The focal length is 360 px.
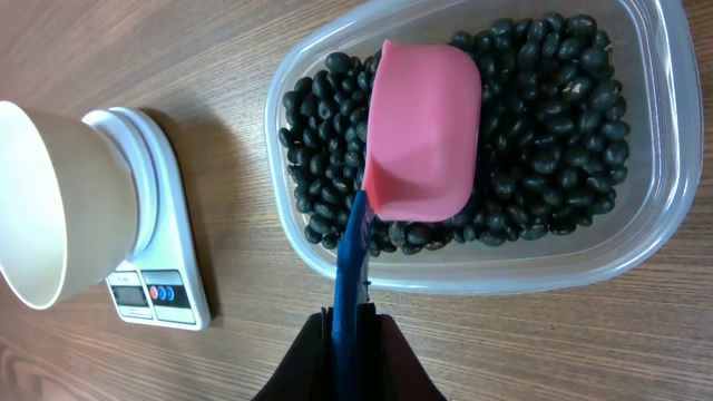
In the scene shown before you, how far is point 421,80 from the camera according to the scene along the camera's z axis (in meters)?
0.128

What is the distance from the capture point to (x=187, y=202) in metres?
0.339

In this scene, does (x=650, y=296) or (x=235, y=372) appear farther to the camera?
(x=235, y=372)

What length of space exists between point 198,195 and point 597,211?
0.996 ft

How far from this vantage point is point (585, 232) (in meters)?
0.137

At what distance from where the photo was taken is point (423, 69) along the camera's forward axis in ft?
0.422

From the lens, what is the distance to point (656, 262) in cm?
16.6

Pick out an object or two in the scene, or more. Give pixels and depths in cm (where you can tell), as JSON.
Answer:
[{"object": "pink scoop", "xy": [423, 134], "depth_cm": 12.6}, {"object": "clear plastic tub", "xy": [635, 240]}]

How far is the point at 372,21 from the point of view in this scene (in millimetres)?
146

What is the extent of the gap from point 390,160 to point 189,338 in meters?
0.337

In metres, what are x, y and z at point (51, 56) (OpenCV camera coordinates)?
(-0.373, -0.178, 0.443)

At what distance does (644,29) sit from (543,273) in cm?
8.1

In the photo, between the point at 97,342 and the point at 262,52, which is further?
the point at 97,342

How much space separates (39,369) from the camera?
0.614 meters

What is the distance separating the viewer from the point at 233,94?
29.1 cm

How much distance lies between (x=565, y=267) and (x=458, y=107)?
0.217ft

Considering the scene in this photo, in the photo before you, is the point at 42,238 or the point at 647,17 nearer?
the point at 647,17

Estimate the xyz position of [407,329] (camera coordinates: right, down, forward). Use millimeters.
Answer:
(36, 85, 238)
